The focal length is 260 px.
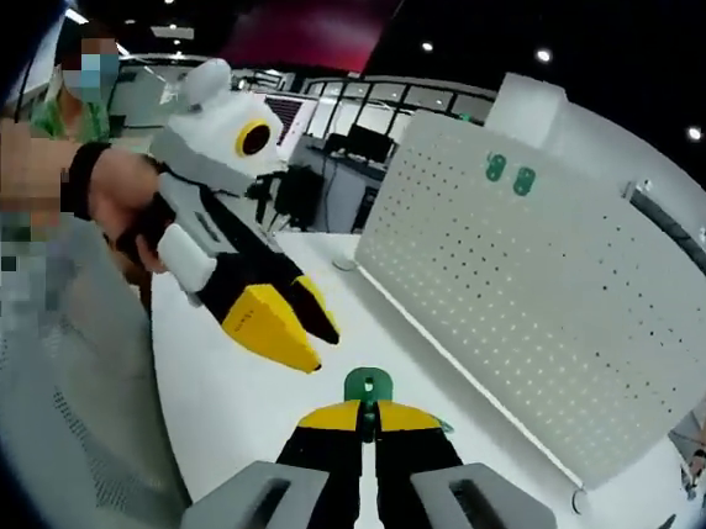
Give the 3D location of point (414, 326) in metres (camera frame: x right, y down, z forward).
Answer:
(0.114, 0.115, 0.469)

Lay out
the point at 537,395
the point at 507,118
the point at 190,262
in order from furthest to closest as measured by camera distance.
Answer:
the point at 507,118
the point at 537,395
the point at 190,262

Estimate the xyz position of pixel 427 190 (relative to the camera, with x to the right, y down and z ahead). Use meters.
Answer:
(0.132, -0.134, 0.442)

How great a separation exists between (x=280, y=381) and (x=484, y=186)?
1.302 feet

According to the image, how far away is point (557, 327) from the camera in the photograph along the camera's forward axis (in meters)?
0.271

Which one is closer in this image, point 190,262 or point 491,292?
point 190,262

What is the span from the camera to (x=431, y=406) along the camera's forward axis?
0.312 m

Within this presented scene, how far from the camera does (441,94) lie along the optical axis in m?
3.351

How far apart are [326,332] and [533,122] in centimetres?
286.1

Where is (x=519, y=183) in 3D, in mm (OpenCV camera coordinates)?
(237, -123, 311)

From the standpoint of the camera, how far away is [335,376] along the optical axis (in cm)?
31.4

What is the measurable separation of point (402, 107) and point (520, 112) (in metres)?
2.501

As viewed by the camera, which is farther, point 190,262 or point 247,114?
point 247,114

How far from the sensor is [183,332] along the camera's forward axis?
28.2cm

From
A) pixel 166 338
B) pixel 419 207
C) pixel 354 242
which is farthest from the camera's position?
pixel 354 242

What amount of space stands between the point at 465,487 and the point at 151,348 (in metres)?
0.355

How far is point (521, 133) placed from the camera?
6.455 feet

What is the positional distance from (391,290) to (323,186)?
2.259m

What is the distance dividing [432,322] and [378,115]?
196.63 inches

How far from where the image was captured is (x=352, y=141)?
107.00 inches

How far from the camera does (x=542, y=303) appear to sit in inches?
11.44

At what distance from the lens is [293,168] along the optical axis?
8.432 feet

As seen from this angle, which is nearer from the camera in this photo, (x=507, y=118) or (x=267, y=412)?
(x=267, y=412)
